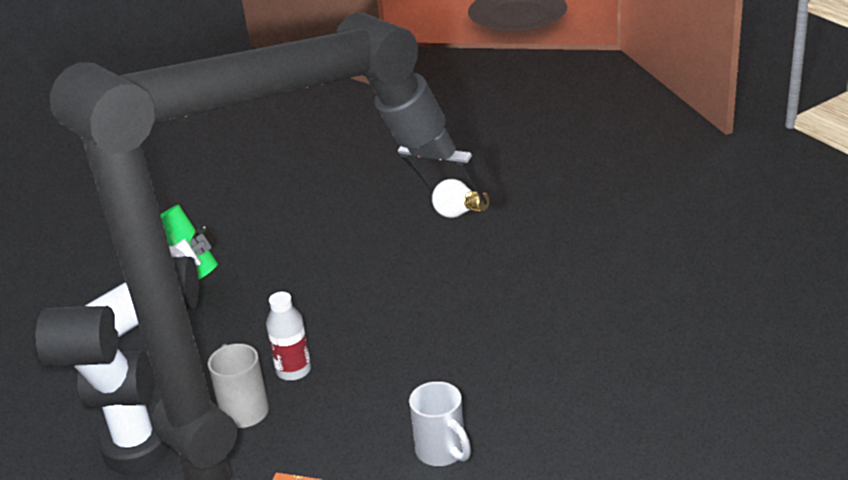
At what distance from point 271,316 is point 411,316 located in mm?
246

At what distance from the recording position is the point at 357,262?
6.445 ft

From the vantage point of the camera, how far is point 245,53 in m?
1.296

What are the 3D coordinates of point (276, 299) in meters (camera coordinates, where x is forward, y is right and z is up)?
(1.684, -0.208, -0.084)

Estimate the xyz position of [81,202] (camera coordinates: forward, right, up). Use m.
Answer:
(2.188, -0.629, 0.069)

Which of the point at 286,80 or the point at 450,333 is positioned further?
the point at 450,333

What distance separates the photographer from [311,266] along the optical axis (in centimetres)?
196.6

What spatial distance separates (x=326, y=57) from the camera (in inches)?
53.56

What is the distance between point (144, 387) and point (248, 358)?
164 mm

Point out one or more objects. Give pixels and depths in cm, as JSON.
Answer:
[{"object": "bottle", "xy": [287, 338], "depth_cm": 169.4}]

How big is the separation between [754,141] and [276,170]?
88.1 cm

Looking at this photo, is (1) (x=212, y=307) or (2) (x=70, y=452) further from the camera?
(1) (x=212, y=307)

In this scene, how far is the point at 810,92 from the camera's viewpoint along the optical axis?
229.9cm

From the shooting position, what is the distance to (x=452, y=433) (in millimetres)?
1549

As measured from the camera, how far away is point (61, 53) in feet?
8.936

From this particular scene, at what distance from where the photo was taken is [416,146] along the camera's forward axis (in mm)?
1522

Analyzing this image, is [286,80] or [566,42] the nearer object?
[286,80]

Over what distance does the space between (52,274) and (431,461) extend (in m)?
0.805
